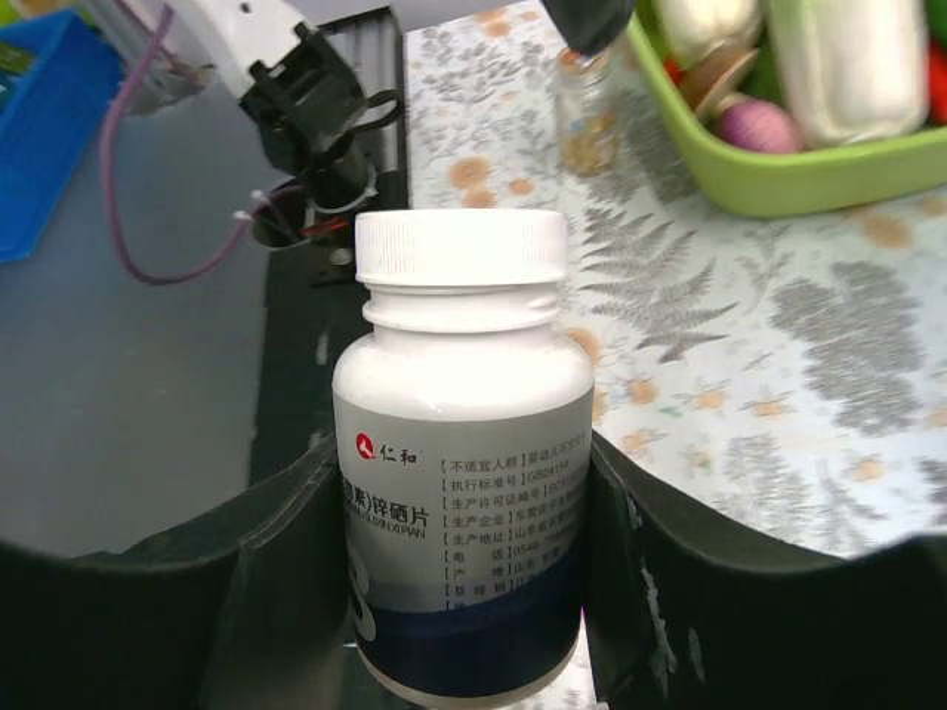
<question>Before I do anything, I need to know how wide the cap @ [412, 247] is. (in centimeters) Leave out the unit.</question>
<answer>1.2</answer>
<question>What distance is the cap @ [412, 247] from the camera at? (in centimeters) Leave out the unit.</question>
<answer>9.3</answer>
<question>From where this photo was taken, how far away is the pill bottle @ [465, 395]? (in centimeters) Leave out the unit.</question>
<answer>9.3</answer>
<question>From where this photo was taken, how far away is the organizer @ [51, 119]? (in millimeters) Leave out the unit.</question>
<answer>654</answer>
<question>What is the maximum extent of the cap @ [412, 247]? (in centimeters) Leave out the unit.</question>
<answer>3.7</answer>
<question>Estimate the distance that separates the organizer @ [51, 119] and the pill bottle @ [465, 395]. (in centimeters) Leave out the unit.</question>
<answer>79.0</answer>
